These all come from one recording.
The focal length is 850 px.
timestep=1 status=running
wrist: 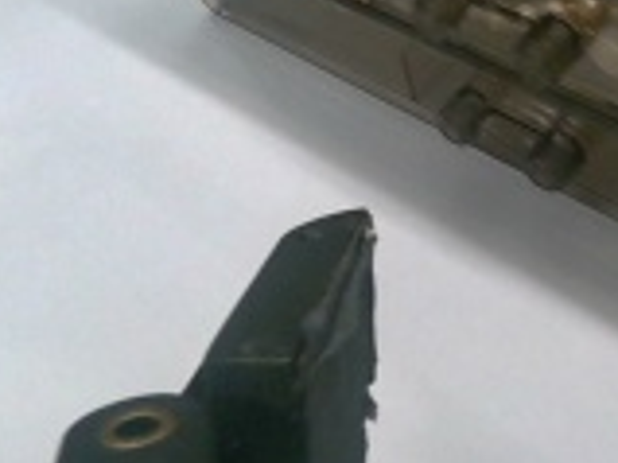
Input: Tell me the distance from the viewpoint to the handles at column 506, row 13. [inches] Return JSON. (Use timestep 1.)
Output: {"answer_in": 6.4}
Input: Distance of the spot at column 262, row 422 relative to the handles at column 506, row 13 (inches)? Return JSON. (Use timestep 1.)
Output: {"answer_in": 4.5}
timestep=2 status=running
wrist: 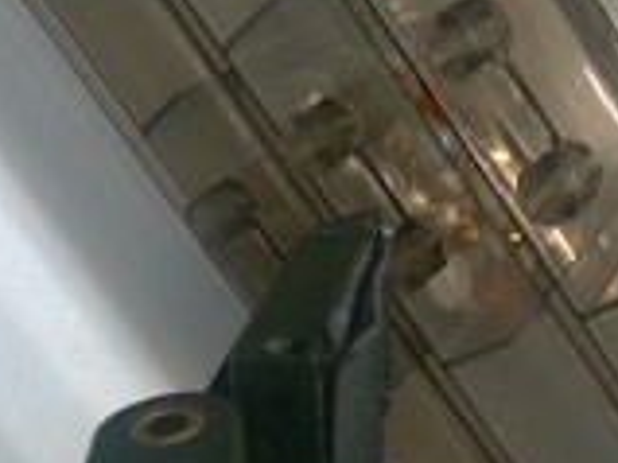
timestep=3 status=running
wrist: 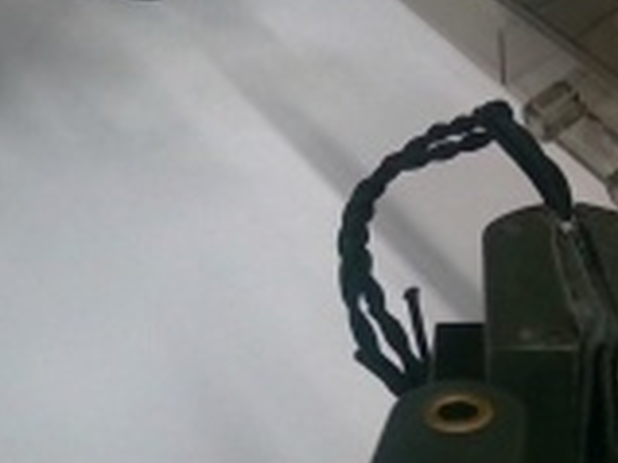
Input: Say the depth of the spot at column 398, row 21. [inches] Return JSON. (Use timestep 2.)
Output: {"answer_in": 5.2}
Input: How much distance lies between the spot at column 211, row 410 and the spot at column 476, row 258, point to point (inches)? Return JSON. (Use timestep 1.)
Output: {"answer_in": 5.2}
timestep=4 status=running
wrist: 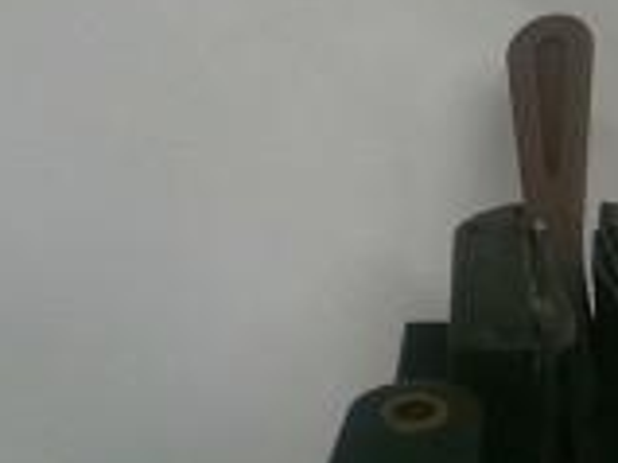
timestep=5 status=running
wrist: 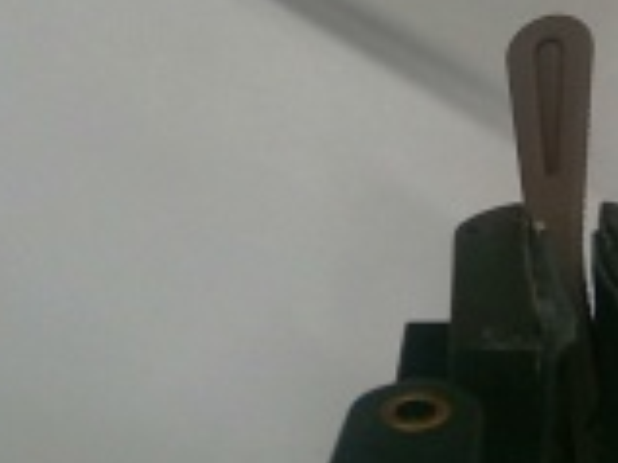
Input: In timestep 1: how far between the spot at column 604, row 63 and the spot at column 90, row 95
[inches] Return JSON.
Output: {"answer_in": 6.3}
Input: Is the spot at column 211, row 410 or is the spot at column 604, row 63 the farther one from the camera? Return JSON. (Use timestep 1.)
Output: {"answer": "spot at column 604, row 63"}
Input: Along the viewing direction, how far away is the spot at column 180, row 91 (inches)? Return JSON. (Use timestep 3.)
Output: {"answer_in": 12.5}
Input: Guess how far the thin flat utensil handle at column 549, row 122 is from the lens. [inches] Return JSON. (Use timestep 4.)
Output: {"answer_in": 3.8}
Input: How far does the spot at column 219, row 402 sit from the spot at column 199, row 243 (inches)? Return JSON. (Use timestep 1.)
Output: {"answer_in": 6.0}
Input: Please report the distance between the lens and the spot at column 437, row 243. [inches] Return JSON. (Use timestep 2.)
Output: {"answer_in": 5.8}
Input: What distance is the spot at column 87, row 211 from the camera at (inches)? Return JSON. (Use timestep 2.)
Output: {"answer_in": 7.0}
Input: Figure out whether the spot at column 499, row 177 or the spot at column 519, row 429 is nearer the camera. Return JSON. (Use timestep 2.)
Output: {"answer": "spot at column 499, row 177"}
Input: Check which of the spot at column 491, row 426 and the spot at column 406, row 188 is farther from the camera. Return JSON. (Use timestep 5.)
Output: {"answer": "spot at column 406, row 188"}
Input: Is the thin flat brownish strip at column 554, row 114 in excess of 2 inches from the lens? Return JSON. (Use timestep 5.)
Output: {"answer": true}
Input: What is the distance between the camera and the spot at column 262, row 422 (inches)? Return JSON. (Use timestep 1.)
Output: {"answer_in": 2.8}
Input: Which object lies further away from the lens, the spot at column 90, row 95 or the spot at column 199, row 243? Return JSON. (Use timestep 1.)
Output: {"answer": "spot at column 90, row 95"}
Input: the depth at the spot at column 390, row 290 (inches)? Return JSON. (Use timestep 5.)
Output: {"answer_in": 7.4}
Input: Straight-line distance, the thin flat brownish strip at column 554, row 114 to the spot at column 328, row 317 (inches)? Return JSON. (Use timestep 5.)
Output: {"answer_in": 4.2}
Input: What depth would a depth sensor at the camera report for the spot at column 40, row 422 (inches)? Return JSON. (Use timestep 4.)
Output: {"answer_in": 5.9}
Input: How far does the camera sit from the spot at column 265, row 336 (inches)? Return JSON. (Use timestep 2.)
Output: {"answer_in": 3.1}
